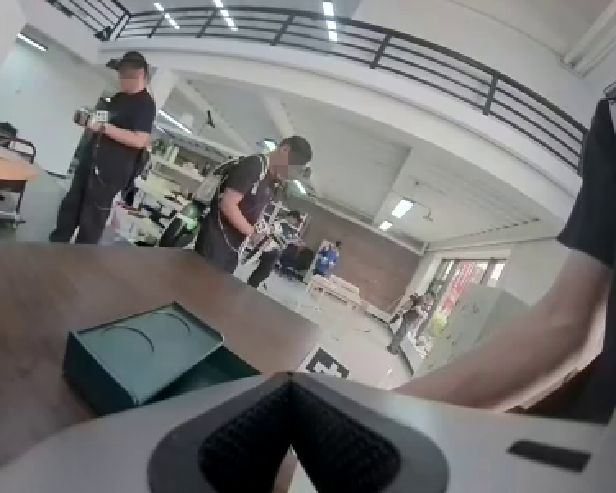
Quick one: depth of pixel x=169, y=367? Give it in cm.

31cm

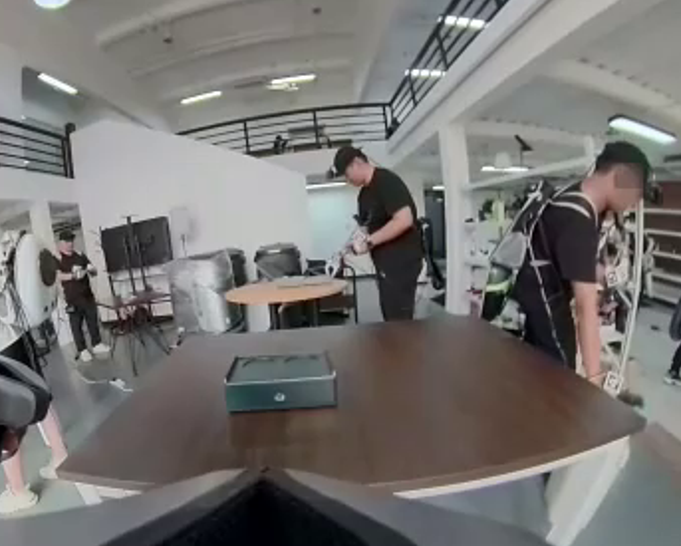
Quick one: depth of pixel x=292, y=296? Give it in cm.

197cm

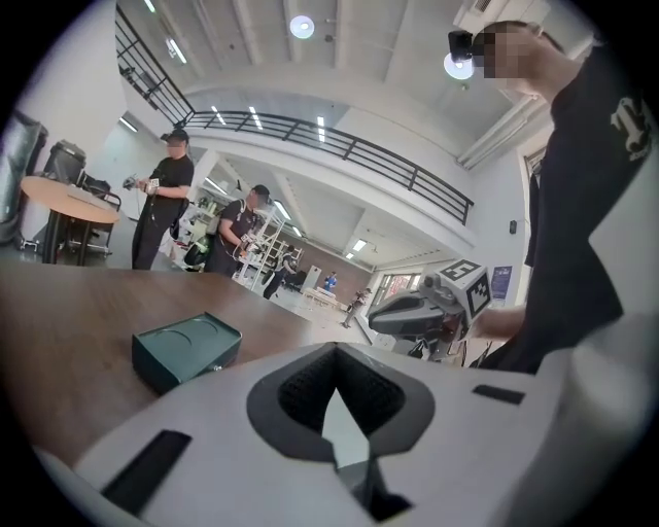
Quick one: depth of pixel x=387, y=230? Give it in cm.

333cm

